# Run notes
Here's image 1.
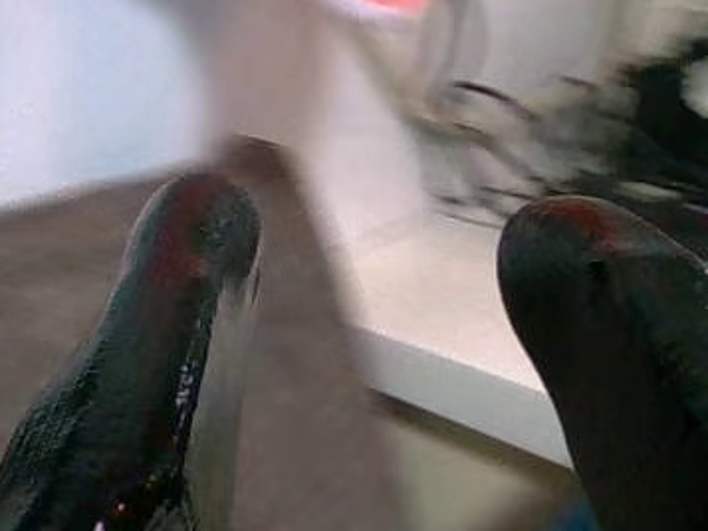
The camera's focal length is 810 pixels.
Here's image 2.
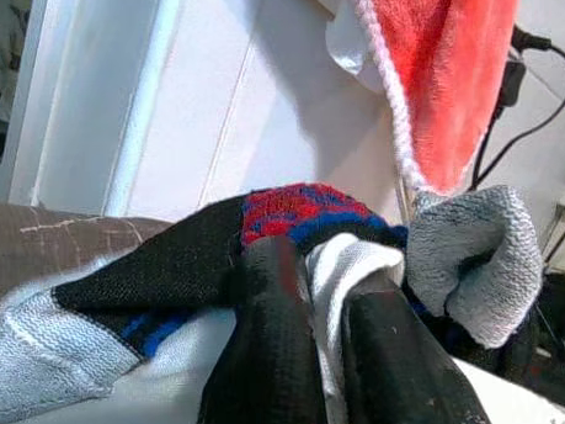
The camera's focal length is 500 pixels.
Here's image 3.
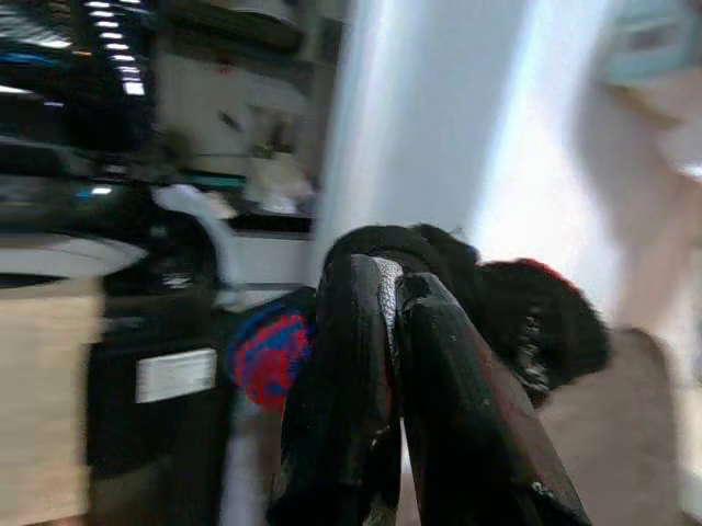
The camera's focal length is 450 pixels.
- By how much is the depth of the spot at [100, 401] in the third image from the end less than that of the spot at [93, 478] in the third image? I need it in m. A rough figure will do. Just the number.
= 0.34
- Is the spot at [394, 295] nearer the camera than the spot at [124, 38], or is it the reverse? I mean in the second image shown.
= spot at [394, 295]
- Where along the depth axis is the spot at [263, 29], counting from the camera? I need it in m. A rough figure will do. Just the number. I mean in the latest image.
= 1.03
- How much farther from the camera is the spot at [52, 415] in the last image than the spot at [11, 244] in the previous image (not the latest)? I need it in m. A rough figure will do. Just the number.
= 0.13
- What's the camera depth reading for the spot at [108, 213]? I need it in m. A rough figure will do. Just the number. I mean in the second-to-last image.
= 0.30
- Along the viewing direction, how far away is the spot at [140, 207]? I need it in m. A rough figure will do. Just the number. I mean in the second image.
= 0.31
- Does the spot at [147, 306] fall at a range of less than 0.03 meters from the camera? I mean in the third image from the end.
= Nope
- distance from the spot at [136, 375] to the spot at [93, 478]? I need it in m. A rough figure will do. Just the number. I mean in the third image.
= 0.10
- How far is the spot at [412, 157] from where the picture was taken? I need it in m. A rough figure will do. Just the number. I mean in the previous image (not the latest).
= 0.29
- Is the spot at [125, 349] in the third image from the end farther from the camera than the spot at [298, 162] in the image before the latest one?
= Nope
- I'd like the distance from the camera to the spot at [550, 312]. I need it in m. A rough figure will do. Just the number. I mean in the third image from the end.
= 0.09
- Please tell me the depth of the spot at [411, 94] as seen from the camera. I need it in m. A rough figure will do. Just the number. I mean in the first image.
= 0.53
